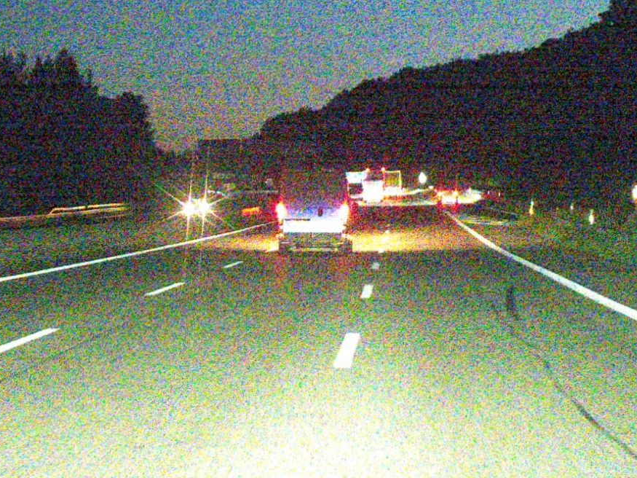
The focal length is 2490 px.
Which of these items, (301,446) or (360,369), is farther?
(360,369)

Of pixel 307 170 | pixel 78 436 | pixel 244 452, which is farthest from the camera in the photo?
pixel 307 170

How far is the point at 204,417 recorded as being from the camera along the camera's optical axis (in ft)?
59.7

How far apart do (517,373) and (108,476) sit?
31.1 feet

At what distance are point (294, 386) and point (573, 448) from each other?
5488 millimetres

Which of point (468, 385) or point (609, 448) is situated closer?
point (609, 448)

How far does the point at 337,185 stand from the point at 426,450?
53461 mm

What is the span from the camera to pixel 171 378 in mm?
22038

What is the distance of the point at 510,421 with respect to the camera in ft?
59.2

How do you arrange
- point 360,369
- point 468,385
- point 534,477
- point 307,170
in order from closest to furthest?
point 534,477, point 468,385, point 360,369, point 307,170

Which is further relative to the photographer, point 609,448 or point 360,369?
point 360,369

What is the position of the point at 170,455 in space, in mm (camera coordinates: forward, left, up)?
(15531, 916, -1335)

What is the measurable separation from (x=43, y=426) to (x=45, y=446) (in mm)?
1246

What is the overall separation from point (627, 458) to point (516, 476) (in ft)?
4.18

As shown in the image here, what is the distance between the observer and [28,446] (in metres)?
16.2

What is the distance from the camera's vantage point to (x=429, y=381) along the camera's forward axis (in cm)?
2217

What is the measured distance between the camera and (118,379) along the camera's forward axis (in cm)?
2193

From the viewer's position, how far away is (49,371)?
75.2 ft

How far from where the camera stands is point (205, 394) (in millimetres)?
20146

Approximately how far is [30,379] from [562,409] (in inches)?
198

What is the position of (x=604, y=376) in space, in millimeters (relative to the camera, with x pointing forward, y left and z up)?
(22807, -2620, -1251)

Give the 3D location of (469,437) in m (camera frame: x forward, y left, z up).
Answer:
(16.91, -1.03, -1.34)

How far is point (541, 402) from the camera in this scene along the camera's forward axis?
776 inches
